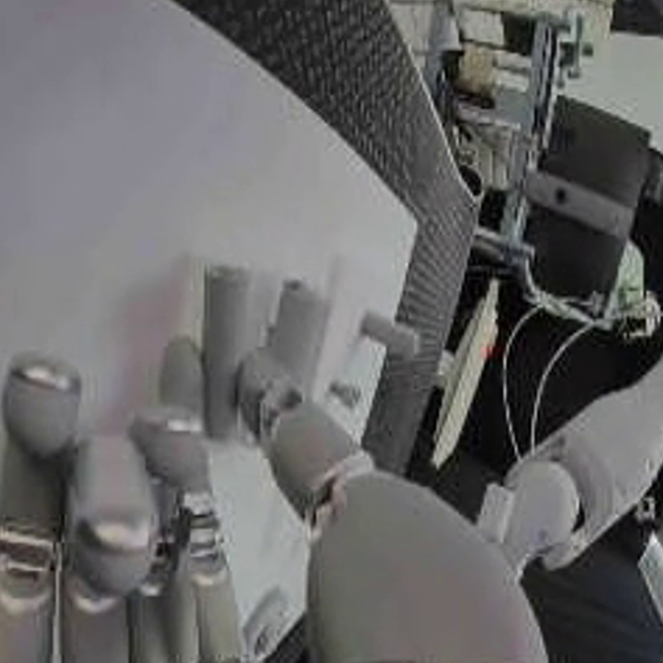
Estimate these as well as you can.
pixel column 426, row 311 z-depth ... 0.507 m
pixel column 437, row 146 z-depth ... 0.382 m
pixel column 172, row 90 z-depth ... 0.110 m
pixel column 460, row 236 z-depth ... 0.592 m
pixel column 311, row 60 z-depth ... 0.174 m
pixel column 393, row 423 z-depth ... 0.516 m
